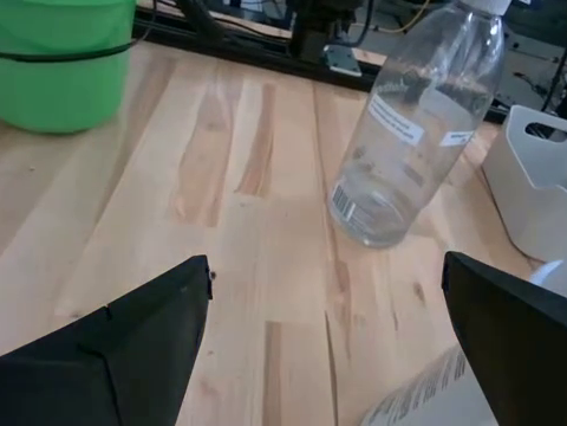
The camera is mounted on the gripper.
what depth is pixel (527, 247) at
Depth: 15.2 in.
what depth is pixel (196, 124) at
Depth: 16.5 in.
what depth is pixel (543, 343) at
Depth: 2.7 in.
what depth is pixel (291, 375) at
Depth: 9.6 in.
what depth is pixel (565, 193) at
Depth: 13.3 in.
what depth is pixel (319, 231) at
Depth: 13.5 in.
